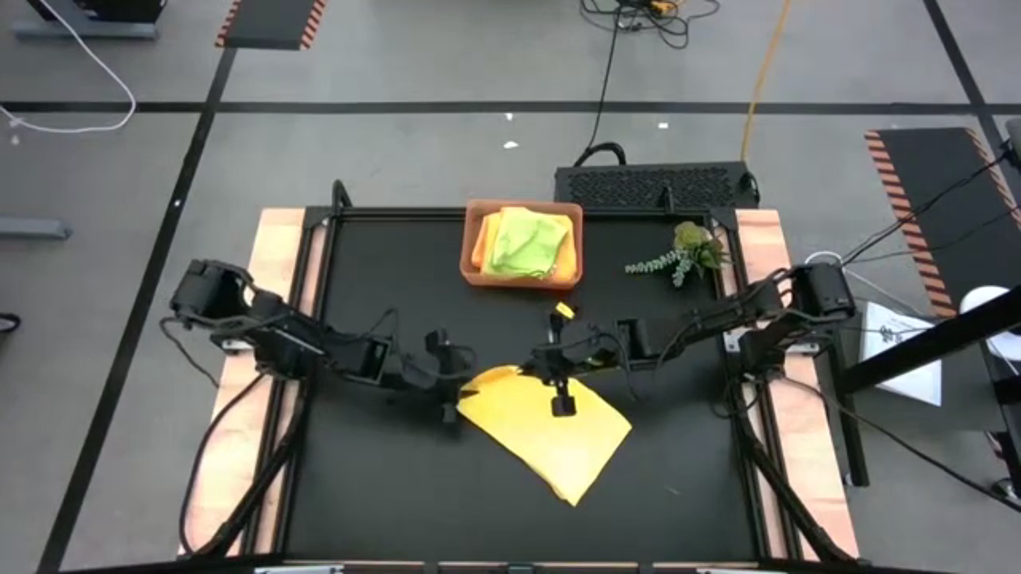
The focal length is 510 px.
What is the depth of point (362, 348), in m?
0.828
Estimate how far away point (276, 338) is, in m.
0.881
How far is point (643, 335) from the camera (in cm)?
78.3
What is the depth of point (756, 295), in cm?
68.1
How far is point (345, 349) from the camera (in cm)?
80.3
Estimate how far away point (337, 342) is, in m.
0.794
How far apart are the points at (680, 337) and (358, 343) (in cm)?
50.2
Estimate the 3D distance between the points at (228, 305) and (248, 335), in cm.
9.0
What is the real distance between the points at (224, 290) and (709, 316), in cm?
67.9
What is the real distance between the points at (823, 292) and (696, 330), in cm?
16.9
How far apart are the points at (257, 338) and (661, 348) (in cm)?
63.8
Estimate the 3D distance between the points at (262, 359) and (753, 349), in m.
0.862
